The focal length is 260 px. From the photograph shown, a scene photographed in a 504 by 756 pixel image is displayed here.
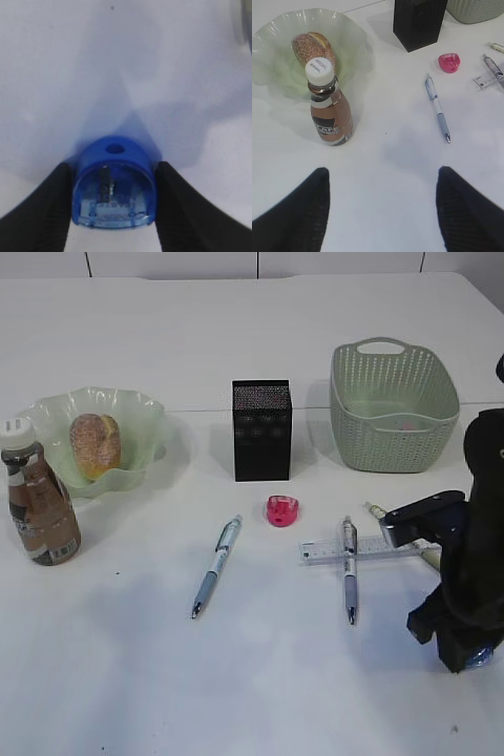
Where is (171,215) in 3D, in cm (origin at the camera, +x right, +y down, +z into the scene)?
(1.6, 3.1, 9.4)

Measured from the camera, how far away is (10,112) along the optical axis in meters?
0.10

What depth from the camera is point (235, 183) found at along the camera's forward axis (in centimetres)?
12.8

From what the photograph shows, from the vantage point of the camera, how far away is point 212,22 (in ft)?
0.31

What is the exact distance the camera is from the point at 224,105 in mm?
109

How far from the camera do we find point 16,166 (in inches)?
4.56

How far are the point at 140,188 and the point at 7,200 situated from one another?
2.66 inches

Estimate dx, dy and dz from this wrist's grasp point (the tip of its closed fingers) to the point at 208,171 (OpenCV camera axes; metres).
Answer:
(0.046, 0.001, 0.003)

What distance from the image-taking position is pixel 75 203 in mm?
105

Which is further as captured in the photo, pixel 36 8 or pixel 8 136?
pixel 8 136

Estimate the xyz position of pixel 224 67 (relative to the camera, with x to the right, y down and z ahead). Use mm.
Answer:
(38, -23, 102)

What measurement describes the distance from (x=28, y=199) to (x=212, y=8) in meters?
0.09

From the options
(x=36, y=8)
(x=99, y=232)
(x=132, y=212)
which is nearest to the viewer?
(x=36, y=8)

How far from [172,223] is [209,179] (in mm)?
43

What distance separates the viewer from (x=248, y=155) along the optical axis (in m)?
0.12

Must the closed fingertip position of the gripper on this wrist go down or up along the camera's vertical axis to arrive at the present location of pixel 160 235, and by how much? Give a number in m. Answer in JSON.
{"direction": "down", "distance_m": 0.024}

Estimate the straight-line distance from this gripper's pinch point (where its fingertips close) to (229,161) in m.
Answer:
0.06

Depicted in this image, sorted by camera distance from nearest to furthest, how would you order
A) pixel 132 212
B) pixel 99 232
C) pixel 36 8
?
pixel 36 8 < pixel 132 212 < pixel 99 232

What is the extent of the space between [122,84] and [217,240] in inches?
2.44

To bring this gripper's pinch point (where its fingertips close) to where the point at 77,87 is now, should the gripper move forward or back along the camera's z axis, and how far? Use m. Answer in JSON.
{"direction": "back", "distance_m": 0.021}

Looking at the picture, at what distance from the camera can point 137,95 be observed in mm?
105

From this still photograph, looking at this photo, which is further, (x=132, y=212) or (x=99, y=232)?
(x=99, y=232)

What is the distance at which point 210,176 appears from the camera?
0.412 ft

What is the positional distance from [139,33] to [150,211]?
0.07 meters

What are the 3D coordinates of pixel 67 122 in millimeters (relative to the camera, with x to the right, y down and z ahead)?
(-25, -2, 108)
